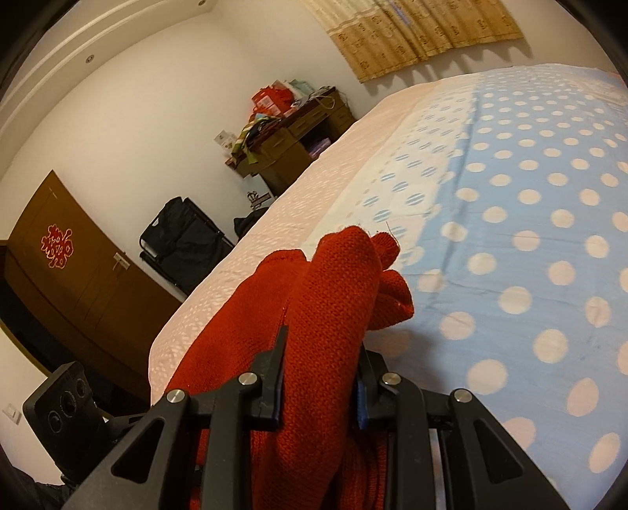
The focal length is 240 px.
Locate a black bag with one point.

[184, 239]

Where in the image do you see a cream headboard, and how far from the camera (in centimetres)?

I don't see the cream headboard anywhere in the frame.

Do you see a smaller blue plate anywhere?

no

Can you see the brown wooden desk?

yes

